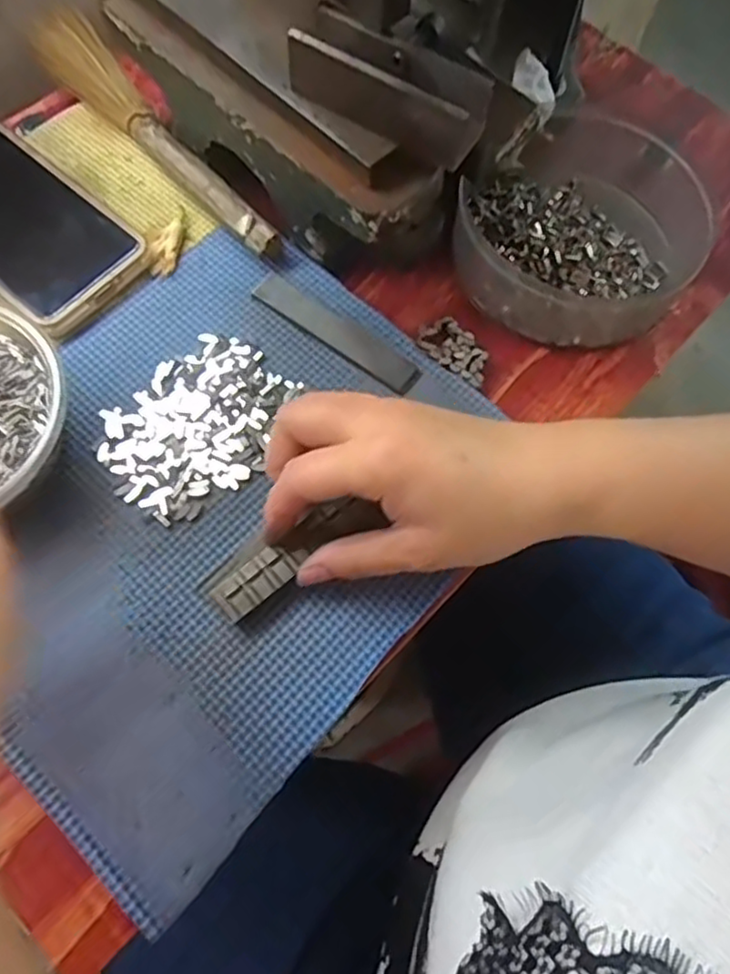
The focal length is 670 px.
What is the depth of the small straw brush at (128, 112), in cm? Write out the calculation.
Opposite edges: (46, 14), (259, 254)
Actual span across the view ≈ 18.9 cm
Apparent span = √((259 − 46)² + (254 − 14)²) = 321 px
Distance from the camera = focal length × actual span ÷ apparent span = 670 × 18.9 ÷ 321 = 39.4 cm
